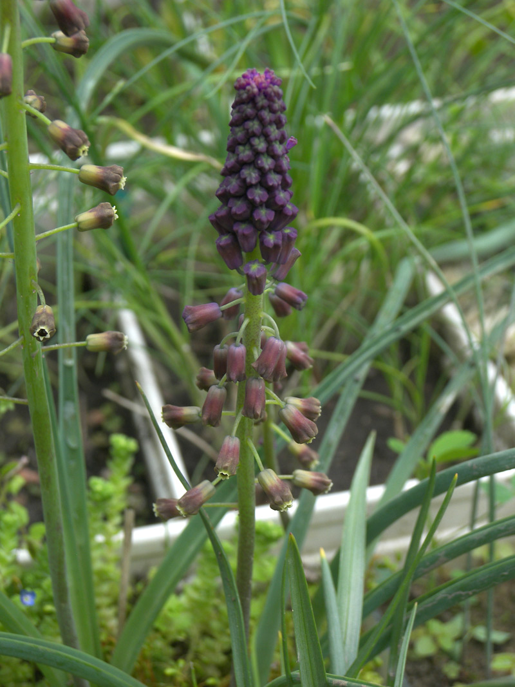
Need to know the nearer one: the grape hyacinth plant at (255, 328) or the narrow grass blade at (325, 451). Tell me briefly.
The grape hyacinth plant sits closer.
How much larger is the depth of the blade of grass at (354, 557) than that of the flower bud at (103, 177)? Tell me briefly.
1.9 inches.
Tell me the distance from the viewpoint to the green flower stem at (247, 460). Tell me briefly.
That's 10.4 inches.
